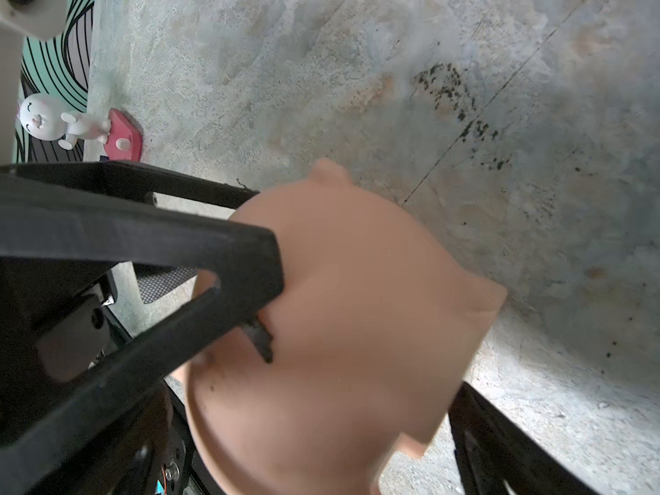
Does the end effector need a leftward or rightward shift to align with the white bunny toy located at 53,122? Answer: left
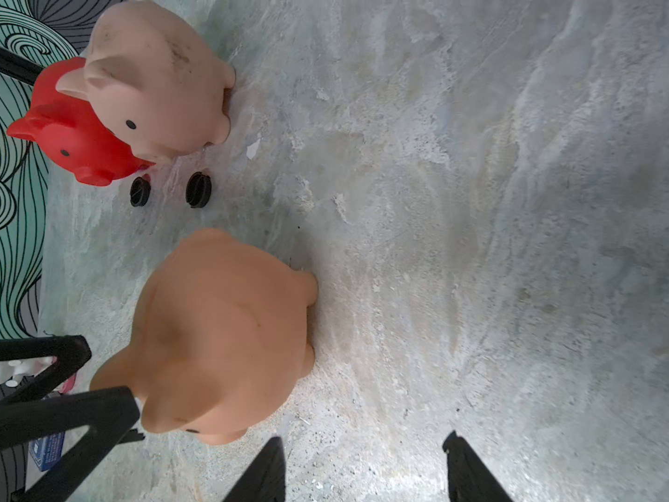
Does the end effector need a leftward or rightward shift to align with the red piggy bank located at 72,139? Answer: left
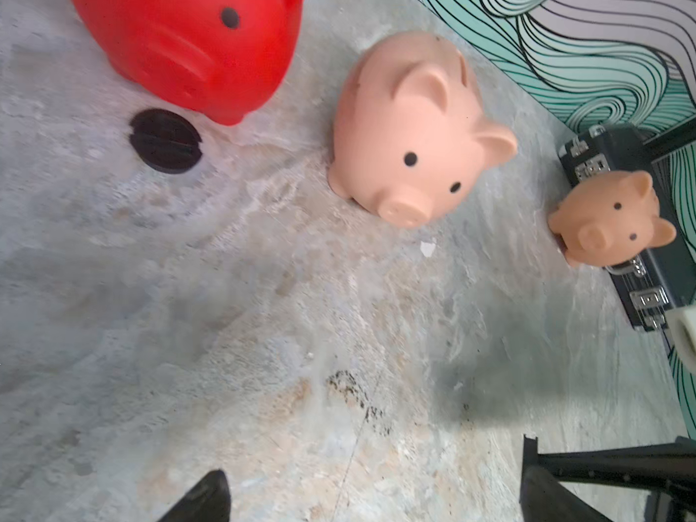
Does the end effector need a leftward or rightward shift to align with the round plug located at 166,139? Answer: left
